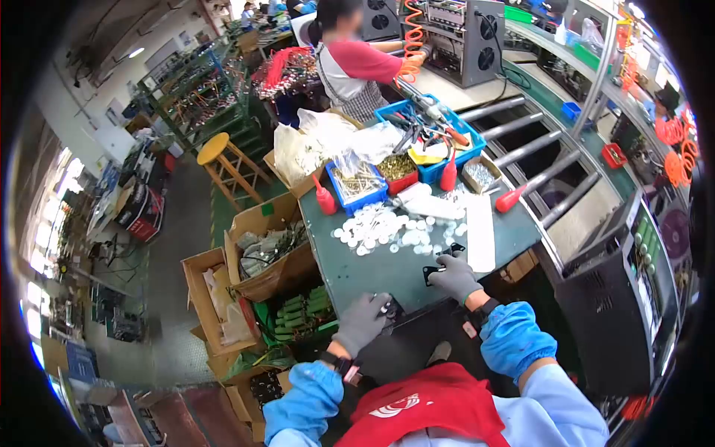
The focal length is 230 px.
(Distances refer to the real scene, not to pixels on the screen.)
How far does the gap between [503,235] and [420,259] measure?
28.7cm

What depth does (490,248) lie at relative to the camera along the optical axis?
0.60 metres

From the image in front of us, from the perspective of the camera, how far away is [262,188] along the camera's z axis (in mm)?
1800

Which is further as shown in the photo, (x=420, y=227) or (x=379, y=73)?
(x=379, y=73)

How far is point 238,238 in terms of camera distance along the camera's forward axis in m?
1.00

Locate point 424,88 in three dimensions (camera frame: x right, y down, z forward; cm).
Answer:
(36.3, -73.4, 110.3)

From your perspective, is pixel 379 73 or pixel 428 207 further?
pixel 379 73

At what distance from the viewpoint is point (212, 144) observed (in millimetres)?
1266

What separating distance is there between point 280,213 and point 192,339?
136.9cm

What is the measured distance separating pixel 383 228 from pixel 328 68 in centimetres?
78.0

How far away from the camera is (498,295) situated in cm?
100.4

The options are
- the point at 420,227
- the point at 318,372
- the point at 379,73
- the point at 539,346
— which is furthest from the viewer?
the point at 379,73

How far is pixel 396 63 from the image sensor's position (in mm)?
857

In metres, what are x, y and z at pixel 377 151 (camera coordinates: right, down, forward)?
(0.058, -0.219, 0.719)

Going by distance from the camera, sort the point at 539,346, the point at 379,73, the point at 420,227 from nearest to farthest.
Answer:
1. the point at 539,346
2. the point at 420,227
3. the point at 379,73

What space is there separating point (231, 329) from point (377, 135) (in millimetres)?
1036

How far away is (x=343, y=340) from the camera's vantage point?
0.40 m

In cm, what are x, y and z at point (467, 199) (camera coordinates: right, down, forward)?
(35.2, -6.2, 68.7)

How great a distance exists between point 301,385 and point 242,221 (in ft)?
2.77

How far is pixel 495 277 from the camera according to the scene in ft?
3.10

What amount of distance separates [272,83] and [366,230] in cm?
128.4

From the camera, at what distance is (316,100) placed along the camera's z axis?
1.63 meters
